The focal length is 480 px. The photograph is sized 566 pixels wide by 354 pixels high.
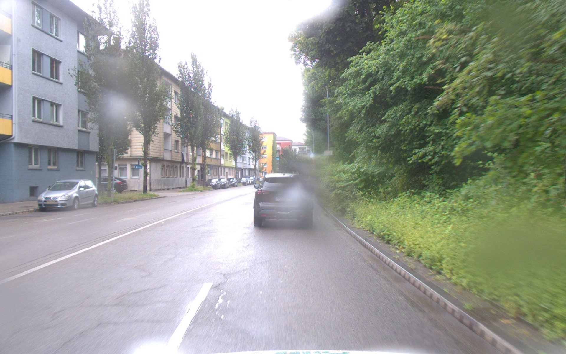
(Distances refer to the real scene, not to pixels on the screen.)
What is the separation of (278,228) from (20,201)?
793 inches

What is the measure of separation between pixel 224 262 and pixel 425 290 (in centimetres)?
365

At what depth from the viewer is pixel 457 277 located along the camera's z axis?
6.46 metres

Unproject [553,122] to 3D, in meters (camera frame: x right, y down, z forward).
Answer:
(3.09, -0.57, 5.54)

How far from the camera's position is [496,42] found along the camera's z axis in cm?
578

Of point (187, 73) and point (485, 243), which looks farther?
point (187, 73)

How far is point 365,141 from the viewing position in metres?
16.6

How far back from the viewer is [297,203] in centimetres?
1344

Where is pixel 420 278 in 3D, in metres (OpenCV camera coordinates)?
(1.96, 1.46, 7.02)

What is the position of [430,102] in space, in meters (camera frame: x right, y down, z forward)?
(4.14, -1.97, 13.82)

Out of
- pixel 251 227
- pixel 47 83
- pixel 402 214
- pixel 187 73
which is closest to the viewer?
pixel 402 214

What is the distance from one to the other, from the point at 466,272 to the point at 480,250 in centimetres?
35

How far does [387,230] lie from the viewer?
10.4 meters

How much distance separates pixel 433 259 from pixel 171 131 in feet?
175

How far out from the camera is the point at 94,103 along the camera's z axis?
94.0 ft

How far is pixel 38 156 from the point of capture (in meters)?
29.5

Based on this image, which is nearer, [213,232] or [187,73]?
[213,232]

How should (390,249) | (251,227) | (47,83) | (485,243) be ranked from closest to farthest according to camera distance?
(485,243) < (390,249) < (251,227) < (47,83)

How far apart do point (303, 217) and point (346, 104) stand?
4.38m

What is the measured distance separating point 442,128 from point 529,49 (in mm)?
7791

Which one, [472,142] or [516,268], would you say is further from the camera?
[472,142]

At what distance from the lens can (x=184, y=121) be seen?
52.7m

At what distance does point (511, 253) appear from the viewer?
556cm
